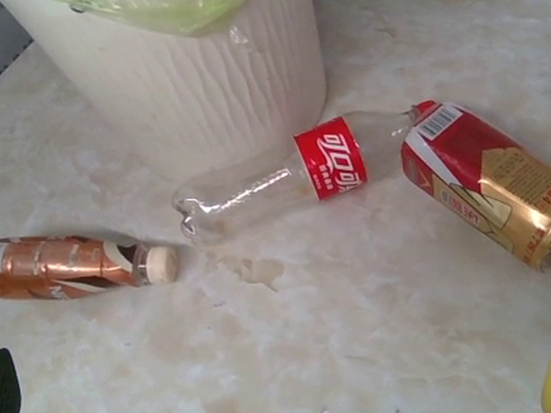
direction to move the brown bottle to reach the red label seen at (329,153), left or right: right
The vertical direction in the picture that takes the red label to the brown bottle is down.
